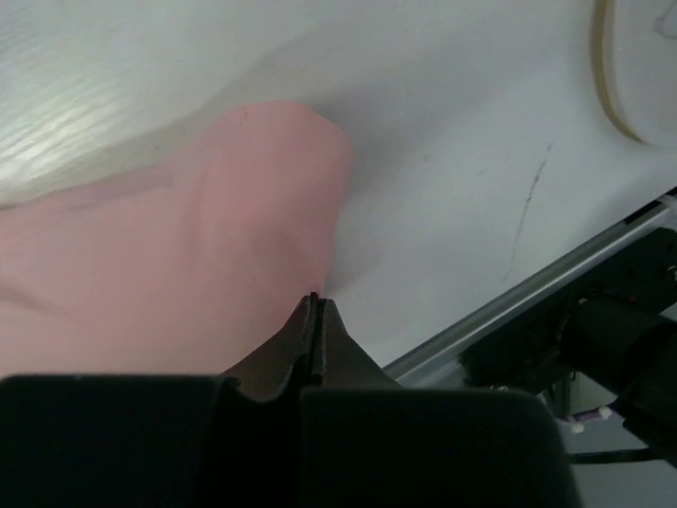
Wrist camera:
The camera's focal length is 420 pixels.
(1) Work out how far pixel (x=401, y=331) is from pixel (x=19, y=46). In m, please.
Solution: 0.262 m
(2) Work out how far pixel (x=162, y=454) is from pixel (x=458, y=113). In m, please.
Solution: 0.262 m
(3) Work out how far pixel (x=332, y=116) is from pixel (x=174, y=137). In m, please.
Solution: 0.086 m
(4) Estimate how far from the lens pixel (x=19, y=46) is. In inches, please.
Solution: 7.4 in
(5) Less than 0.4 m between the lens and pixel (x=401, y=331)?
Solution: yes
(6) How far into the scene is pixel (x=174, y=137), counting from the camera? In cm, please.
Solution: 21.5 cm
